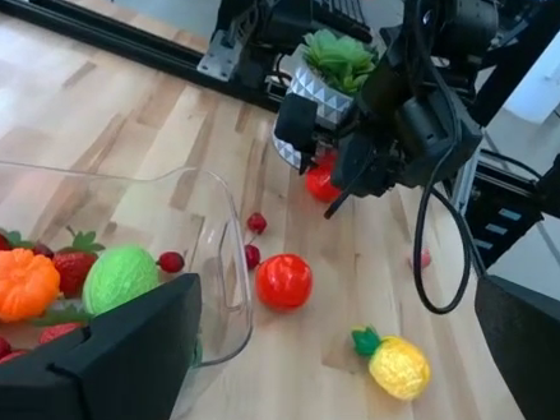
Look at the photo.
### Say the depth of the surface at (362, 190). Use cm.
about 43.1 centimetres

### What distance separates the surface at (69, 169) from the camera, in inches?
about 17.1 inches

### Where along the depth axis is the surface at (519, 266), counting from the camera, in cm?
about 218.0 centimetres

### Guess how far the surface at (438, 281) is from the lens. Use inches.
about 19.8 inches

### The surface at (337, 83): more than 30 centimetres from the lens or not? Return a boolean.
true

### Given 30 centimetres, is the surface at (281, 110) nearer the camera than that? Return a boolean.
false

